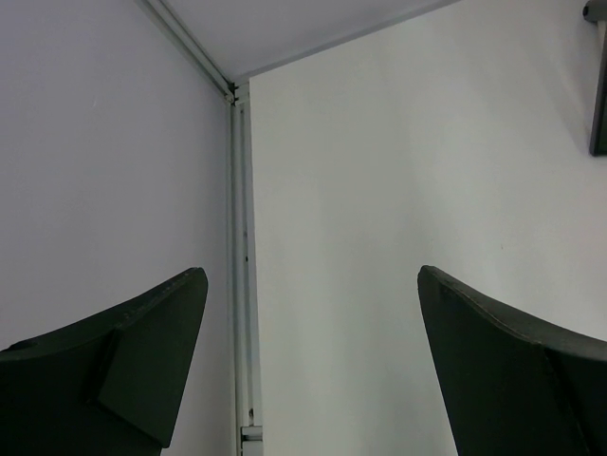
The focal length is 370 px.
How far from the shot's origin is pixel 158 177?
0.539 metres

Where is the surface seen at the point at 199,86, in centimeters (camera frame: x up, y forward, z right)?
(26.5, 69.0, -20.4)

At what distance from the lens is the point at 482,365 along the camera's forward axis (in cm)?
9.3

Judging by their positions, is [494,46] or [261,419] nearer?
[261,419]

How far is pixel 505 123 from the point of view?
0.518 meters

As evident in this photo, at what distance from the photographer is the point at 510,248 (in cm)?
46.4

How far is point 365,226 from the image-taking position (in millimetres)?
545

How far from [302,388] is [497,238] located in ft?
1.067

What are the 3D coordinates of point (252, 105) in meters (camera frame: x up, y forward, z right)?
(0.235, 0.710, -0.107)

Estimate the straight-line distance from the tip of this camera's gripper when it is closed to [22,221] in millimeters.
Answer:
336

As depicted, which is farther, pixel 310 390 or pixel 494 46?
pixel 494 46

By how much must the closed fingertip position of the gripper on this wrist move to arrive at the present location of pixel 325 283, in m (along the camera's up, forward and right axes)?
(-0.060, 0.390, 0.024)

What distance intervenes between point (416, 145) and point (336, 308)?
0.883 ft

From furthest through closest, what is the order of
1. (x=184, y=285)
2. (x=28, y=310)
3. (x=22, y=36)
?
(x=22, y=36)
(x=28, y=310)
(x=184, y=285)

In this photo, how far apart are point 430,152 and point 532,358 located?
512 millimetres

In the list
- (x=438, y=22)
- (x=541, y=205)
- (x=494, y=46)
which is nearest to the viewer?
(x=541, y=205)

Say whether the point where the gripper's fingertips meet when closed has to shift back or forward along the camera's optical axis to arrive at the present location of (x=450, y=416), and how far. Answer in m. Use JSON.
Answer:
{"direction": "back", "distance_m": 0.033}

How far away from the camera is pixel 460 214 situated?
500 mm

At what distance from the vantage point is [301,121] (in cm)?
65.3

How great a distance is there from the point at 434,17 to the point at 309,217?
402mm

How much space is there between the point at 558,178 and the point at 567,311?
0.552 ft

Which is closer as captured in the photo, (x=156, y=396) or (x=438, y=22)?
(x=156, y=396)

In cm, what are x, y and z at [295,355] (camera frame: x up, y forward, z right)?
(-17.9, 52.1, -1.8)

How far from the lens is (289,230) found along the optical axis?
59.0 cm

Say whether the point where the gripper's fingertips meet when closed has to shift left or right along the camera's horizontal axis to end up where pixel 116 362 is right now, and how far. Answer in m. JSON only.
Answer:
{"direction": "left", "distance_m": 0.044}

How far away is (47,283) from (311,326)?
1.052 feet

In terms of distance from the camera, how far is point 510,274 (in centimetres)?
45.4
